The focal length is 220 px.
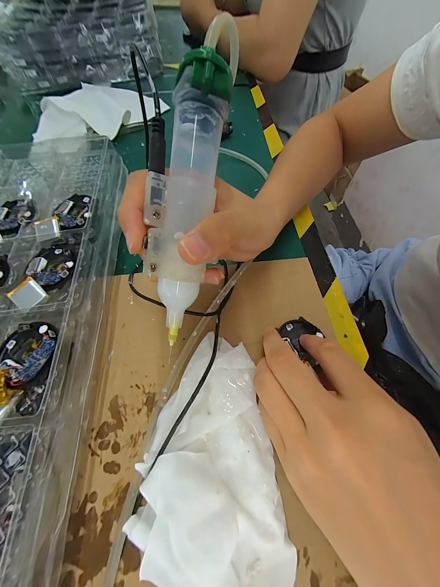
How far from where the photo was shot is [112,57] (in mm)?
431

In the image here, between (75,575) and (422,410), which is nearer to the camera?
(75,575)

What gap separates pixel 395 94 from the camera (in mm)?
196

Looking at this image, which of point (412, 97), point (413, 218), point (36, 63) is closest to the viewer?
point (412, 97)

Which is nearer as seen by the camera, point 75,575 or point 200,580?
point 200,580

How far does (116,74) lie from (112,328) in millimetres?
559

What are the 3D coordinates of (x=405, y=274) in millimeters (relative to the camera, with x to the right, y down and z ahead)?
(268, -28, 314)

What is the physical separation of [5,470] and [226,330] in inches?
6.23

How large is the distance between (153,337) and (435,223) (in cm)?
95.1

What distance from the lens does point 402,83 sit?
18.9cm

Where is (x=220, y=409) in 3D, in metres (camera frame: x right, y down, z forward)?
(0.000, 0.078, 0.146)

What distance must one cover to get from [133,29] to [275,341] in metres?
0.624

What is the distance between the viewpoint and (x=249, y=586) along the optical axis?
10.8cm

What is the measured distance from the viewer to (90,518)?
0.444ft

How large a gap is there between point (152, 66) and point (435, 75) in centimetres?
52.2

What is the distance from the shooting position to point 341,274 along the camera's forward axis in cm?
36.3

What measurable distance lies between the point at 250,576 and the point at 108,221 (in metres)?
0.273

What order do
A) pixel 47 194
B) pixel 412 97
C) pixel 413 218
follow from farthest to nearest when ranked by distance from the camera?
1. pixel 413 218
2. pixel 47 194
3. pixel 412 97

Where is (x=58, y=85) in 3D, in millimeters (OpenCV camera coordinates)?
(-333, -427, 447)

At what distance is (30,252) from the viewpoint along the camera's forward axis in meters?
0.194

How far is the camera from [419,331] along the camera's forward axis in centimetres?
26.2

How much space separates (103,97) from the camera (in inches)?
14.20

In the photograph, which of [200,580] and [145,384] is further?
[145,384]
